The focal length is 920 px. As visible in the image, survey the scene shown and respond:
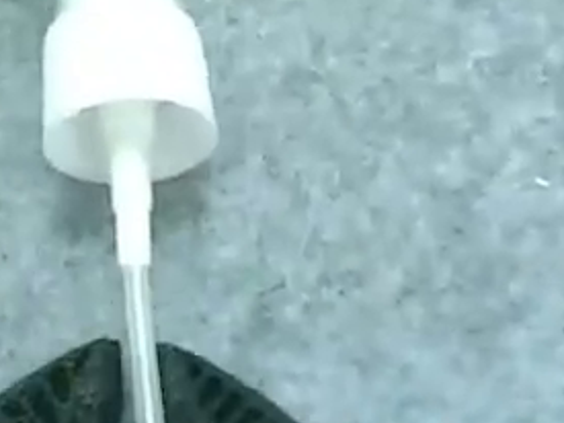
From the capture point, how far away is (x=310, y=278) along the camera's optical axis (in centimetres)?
12.9

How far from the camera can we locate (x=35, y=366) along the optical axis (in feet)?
0.406

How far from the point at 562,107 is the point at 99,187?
68mm

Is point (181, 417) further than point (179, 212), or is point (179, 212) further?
point (179, 212)

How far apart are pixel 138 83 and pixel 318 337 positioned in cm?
4.2

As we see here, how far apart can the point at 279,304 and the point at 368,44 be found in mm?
42

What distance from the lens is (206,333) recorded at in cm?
12.6

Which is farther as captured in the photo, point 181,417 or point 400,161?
point 400,161

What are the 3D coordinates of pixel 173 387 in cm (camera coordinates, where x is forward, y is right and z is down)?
(11.3, -1.3, 2.2)

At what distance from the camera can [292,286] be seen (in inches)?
5.04

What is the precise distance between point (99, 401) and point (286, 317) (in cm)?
2.9

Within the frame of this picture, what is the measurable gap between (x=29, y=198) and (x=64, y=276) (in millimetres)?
13

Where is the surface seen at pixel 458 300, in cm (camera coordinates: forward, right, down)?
(12.8, 2.4, 1.2)

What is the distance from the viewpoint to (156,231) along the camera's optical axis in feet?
0.428

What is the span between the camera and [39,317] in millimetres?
126

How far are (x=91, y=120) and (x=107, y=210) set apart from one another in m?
0.020

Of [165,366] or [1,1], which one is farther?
[1,1]

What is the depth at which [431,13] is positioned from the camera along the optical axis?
0.468ft

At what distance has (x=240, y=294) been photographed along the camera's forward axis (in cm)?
12.8

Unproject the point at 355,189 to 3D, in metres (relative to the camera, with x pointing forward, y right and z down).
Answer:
(0.133, 0.010, -0.003)

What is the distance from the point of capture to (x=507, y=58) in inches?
5.52
